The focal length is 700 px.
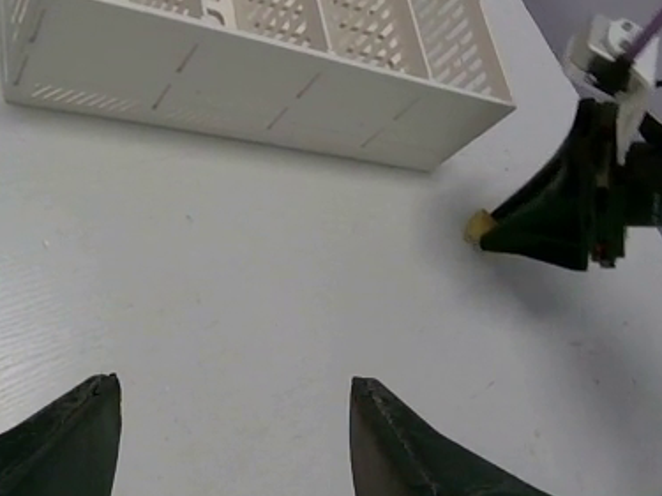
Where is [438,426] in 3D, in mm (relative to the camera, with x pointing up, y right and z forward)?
(-119, 71, 463)

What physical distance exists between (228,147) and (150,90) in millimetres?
74

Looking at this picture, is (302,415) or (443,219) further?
(443,219)

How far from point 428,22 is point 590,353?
30.1cm

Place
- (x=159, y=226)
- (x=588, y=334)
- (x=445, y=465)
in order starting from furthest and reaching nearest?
(x=588, y=334)
(x=159, y=226)
(x=445, y=465)

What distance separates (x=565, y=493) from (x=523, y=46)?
1.470 ft

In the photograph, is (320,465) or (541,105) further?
(541,105)

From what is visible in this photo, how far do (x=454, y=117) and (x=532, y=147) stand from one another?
203mm

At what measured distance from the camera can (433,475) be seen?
0.089 m

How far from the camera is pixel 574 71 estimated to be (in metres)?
0.434

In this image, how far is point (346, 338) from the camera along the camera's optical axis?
44.7 cm

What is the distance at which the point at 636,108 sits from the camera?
1.426 ft

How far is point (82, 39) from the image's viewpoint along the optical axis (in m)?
0.344

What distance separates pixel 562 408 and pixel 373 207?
0.216m

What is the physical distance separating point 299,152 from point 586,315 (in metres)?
0.299

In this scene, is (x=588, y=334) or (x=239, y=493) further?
(x=588, y=334)

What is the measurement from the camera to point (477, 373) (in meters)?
0.505

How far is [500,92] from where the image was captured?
0.515m

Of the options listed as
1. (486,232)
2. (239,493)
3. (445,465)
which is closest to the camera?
(445,465)

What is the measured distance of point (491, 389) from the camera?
50.7 cm

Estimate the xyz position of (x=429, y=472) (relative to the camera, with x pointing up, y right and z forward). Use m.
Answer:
(-0.030, 0.013, 0.091)

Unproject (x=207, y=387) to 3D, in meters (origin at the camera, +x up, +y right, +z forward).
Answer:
(-0.077, -0.068, 0.373)

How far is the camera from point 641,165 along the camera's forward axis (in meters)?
0.459
